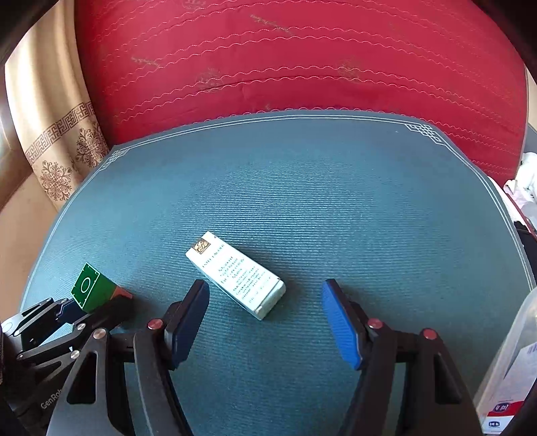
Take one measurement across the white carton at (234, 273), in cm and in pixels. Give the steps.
Physical size ≈ 2.5 cm
Opposite edges: (221, 290), (248, 257)
Size in pixels = √((248 − 221)² + (290 − 257)²) = 43 px
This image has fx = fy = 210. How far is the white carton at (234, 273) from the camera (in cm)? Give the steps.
Distance from the camera = focal length × physical size / size in pixels = 210 × 2.5 / 43 = 12.2 cm
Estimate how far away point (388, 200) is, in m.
0.167
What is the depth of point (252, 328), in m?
0.116
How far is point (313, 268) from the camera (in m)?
0.137
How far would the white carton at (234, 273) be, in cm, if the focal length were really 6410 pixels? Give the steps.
Distance from the camera = focal length × physical size / size in pixels = 6410 × 2.5 / 43 = 372.7 cm
